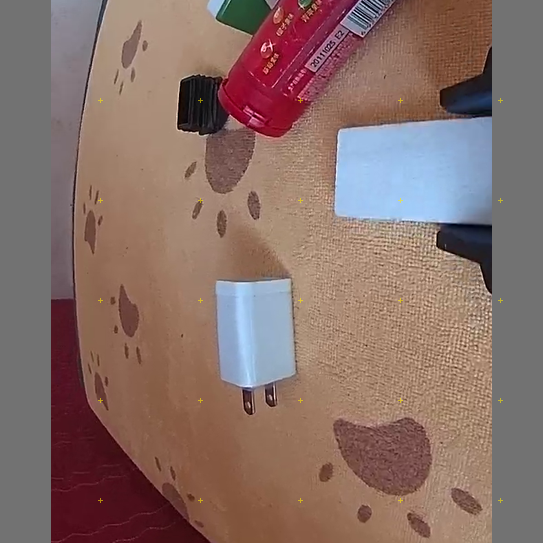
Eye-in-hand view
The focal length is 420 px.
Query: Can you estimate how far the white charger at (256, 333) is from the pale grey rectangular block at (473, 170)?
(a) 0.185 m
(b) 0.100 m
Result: b
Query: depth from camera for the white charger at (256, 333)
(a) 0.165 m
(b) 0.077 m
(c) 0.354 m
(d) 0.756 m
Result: a
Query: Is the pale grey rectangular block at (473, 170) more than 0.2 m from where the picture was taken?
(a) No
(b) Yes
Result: a
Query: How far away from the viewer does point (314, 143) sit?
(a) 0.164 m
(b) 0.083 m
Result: a
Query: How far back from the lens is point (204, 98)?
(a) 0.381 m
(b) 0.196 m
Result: b
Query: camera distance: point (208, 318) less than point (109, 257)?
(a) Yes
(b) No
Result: a
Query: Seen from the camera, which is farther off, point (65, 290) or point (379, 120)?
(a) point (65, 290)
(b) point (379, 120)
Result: a
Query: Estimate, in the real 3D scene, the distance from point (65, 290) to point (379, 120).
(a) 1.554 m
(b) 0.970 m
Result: a
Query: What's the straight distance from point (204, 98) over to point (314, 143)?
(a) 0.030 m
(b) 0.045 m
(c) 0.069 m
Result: c
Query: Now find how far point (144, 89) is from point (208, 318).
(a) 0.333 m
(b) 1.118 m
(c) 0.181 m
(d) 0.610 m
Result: c
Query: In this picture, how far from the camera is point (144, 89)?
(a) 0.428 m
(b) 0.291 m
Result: b
